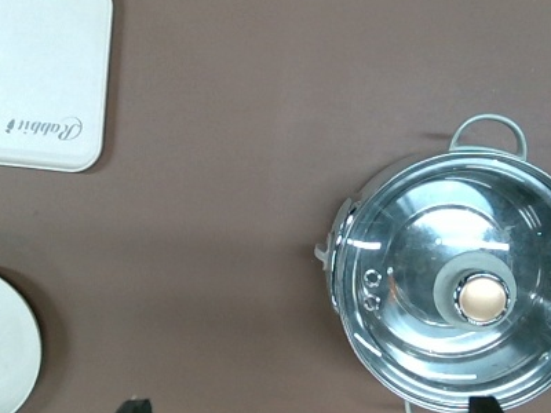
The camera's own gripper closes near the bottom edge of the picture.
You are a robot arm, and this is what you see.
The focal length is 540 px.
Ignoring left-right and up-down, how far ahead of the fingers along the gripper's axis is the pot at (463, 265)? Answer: Looks like 277mm.
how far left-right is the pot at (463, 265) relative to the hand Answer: 110mm to the right.
